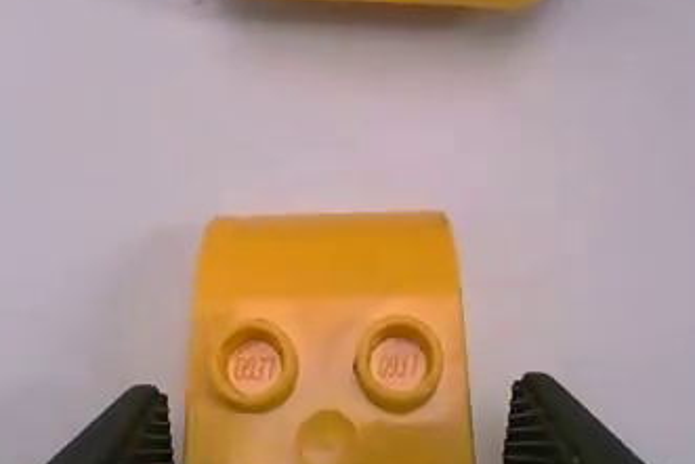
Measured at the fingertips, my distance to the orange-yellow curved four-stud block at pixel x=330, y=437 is 0.8 centimeters.
